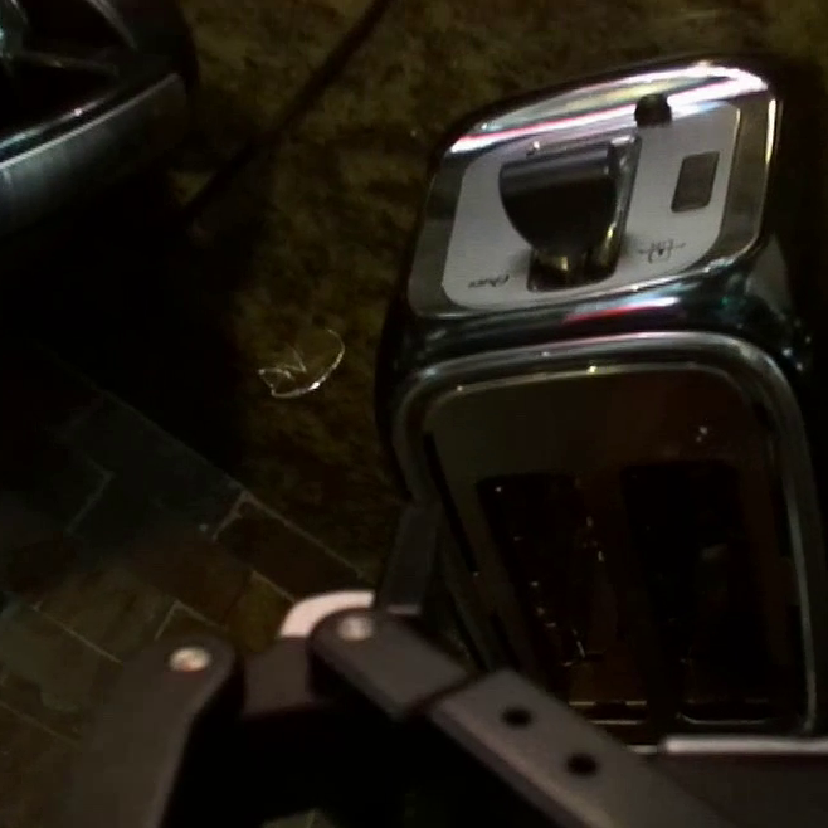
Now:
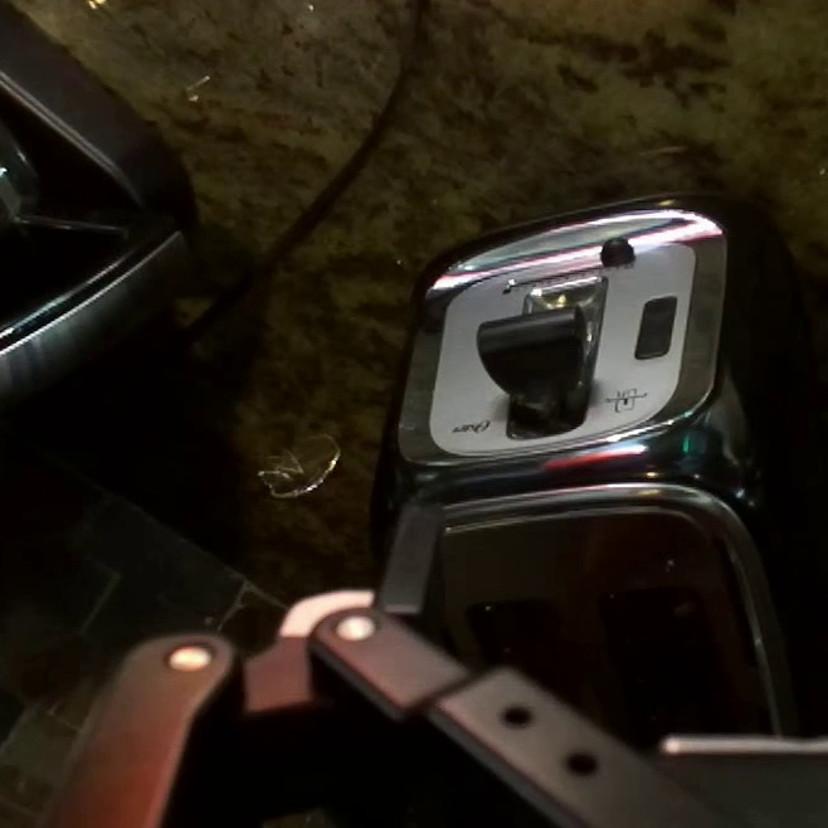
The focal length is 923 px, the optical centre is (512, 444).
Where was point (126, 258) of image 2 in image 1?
[113, 95]
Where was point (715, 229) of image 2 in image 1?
[760, 85]
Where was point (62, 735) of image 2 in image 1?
[45, 631]
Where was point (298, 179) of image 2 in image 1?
[308, 35]
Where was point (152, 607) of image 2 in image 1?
[146, 507]
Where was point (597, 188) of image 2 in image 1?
[631, 50]
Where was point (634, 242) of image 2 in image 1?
[672, 99]
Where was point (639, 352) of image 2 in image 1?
[676, 205]
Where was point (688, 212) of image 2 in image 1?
[732, 68]
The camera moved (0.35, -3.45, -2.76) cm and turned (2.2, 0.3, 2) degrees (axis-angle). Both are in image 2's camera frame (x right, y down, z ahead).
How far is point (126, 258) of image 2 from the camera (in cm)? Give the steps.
Same point in image 1: (113, 95)
Lens distortion: small
Corrected for the turn = (113, 95) rotated by (-2.2, -0.3, -2) degrees = (101, 148)
Parallax in y = 148 - 258 = -110 px
Pixels from centre = 148 - 444 = -296 px
Depth = (focal length * move down - pixels from centre * move ahead) / parallax = (923 * (-3.45) - (-296) * (-2.76)) / (-110) = (-3184.35 - 816.96) / (-110) = -4001.31 / (-110) = 36.4 cm
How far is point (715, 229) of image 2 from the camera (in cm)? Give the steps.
Same point in image 1: (760, 85)
Lens distortion: small
Corrected for the turn = (760, 85) rotated by (-2.2, -0.3, -2) degrees = (739, 117)
Parallax in y = 117 - 229 = -112 px
Pixels from centre = 117 - 444 = -327 px
Depth = (focal length * move down - pixels from centre * move ahead) / parallax = (923 * (-3.45) - (-327) * (-2.76)) / (-112) = (-3184.35 - 902.52) / (-112) = -4086.87 / (-112) = 36.5 cm
